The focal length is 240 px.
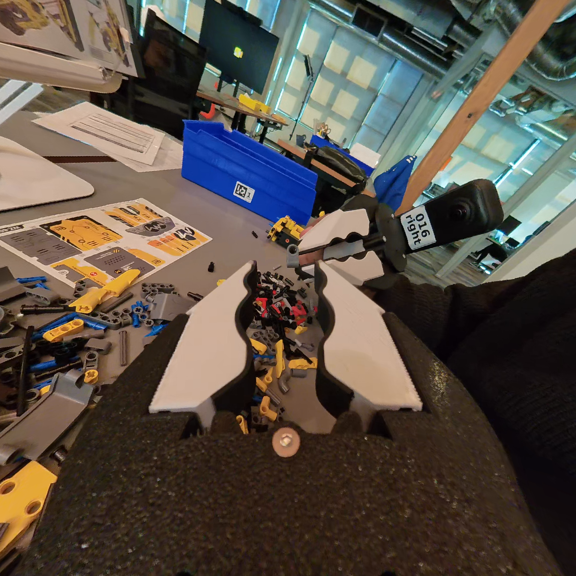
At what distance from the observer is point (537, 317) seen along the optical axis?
252 mm

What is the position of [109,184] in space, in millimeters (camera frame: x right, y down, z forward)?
(-271, -157, 368)

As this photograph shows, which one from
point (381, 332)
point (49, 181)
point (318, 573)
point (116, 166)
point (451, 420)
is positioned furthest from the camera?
point (116, 166)

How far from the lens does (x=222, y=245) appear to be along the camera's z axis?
0.377 meters

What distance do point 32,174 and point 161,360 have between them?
1.306ft

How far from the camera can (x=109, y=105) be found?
1.632 metres

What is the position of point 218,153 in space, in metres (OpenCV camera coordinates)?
(-0.134, -0.260, 0.466)

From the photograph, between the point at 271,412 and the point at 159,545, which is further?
the point at 271,412

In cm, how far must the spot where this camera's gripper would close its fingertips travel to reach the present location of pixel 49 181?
36.1

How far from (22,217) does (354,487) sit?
371 millimetres

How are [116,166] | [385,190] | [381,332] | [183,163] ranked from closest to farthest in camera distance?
1. [381,332]
2. [116,166]
3. [183,163]
4. [385,190]

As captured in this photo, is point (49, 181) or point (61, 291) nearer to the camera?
point (61, 291)

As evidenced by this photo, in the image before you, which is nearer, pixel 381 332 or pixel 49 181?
pixel 381 332

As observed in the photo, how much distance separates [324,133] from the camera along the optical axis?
2.369 m

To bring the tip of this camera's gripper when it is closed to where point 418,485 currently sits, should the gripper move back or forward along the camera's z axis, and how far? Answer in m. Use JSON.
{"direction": "back", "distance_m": 0.107}

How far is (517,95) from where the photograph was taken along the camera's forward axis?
12.830 ft

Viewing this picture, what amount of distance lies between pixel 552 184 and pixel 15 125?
527.3cm

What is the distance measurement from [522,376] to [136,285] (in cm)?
39.4

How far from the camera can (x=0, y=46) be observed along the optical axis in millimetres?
177

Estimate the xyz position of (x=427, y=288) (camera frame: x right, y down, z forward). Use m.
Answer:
(0.232, 0.000, 0.401)

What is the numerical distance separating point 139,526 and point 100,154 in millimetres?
564

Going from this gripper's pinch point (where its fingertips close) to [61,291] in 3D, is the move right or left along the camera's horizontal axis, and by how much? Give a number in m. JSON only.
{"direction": "left", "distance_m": 0.196}

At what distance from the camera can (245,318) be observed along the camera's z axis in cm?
10.0

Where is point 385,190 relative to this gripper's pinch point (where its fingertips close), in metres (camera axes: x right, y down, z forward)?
(0.742, -0.728, 1.679)

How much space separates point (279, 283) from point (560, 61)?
438.8 centimetres

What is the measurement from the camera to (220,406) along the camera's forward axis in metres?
0.066

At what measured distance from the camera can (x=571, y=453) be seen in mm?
180
